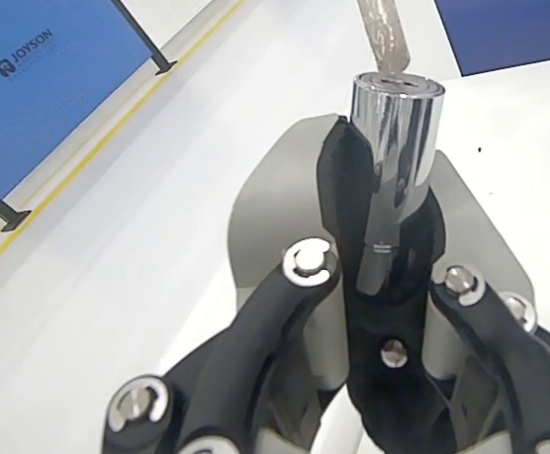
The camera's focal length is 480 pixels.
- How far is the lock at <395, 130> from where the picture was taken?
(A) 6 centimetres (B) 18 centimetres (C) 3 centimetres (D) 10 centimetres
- D
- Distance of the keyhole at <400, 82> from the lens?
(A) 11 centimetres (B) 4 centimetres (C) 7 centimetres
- A
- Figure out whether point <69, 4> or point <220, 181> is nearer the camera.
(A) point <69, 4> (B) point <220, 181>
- B
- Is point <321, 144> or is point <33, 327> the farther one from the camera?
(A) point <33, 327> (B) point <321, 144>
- A
